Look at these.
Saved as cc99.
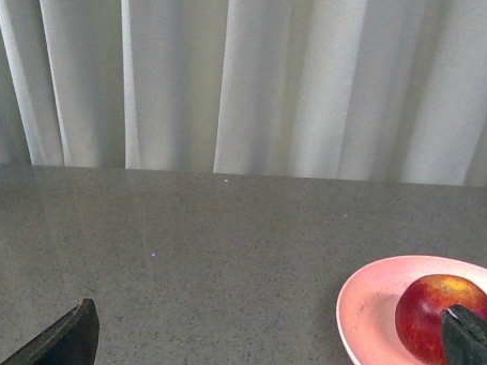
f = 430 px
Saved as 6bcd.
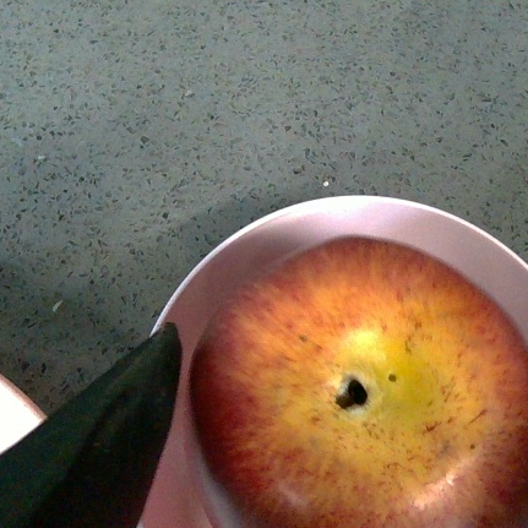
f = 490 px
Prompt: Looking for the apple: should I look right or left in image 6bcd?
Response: right

